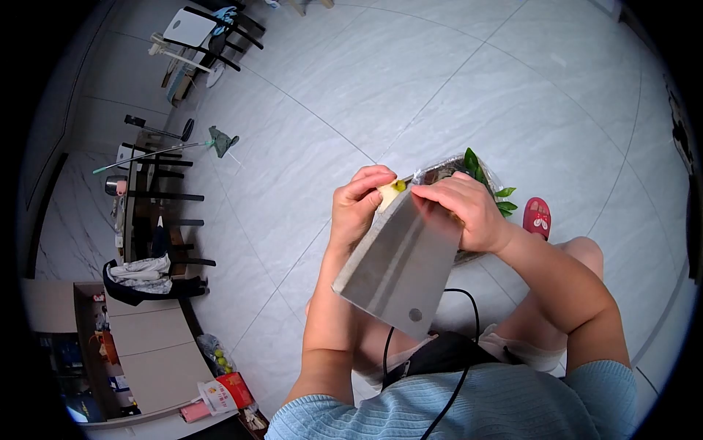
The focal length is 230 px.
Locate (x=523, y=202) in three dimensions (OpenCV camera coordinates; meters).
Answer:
(0.571, -0.083, 0.642)

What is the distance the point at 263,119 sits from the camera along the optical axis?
1245 mm

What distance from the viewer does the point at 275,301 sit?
1112 millimetres

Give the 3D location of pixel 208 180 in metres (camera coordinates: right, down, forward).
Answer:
(-1.297, -0.391, 1.586)

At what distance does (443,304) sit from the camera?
0.75 meters

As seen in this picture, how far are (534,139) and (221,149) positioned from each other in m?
1.95

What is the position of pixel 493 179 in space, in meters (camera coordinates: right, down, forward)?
(0.283, -0.100, 0.415)

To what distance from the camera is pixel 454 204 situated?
0.24 meters

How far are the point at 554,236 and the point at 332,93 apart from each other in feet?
3.79

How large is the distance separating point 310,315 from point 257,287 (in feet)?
3.27

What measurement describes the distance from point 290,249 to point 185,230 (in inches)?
65.36

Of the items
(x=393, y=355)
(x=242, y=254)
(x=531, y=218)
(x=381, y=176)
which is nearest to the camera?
(x=381, y=176)

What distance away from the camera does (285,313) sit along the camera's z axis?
107.0 centimetres

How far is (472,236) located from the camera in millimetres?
245

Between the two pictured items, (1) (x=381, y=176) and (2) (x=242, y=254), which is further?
(2) (x=242, y=254)

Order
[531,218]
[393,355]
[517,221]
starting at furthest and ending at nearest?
[517,221], [531,218], [393,355]

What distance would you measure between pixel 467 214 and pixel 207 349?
221.7cm

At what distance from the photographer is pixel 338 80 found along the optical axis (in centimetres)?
100.7

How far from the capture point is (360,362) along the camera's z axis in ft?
1.37

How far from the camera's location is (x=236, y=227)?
1305mm

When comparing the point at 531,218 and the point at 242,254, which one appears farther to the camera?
the point at 242,254

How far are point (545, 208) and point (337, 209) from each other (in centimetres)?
71.0

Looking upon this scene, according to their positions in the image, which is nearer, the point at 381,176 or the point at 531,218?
the point at 381,176
